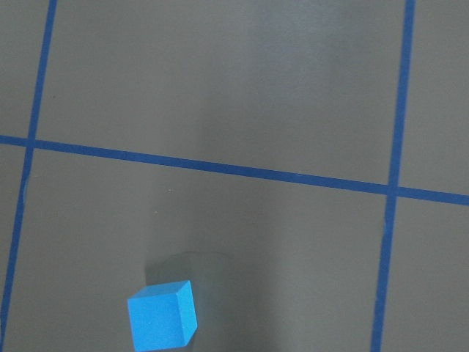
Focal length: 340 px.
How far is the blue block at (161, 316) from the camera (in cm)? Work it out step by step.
Real size ≈ 6.5 cm
Endpoints: (131, 321), (194, 312)
Size in the image = √((194 − 131)² + (321 − 312)²) = 64 px
Distance = focal length × real size / size in the image = 340 × 6.5 / 64 = 34.5 cm
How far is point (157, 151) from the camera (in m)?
0.379
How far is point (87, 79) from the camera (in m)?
0.392
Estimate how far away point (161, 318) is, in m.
0.317
